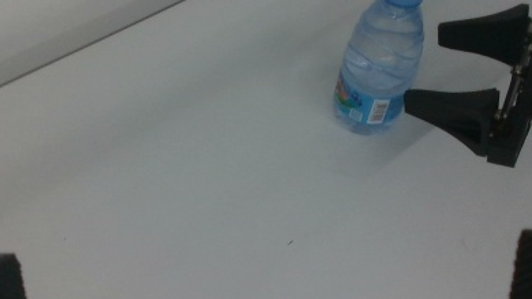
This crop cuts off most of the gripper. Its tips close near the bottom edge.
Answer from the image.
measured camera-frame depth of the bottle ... 19.6 in
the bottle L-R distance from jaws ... 4.4 in right
